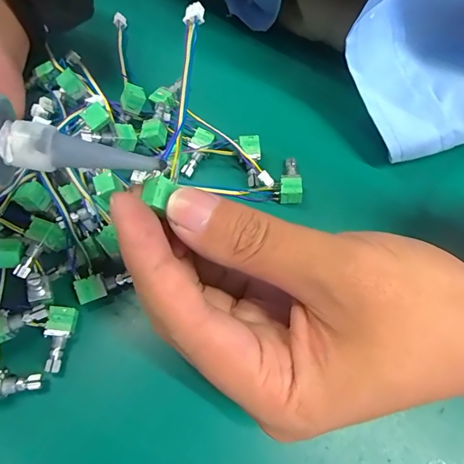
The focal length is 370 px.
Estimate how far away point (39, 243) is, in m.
0.168
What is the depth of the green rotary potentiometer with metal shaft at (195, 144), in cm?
20.9
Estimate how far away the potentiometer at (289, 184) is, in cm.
20.6
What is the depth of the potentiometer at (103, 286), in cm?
17.8
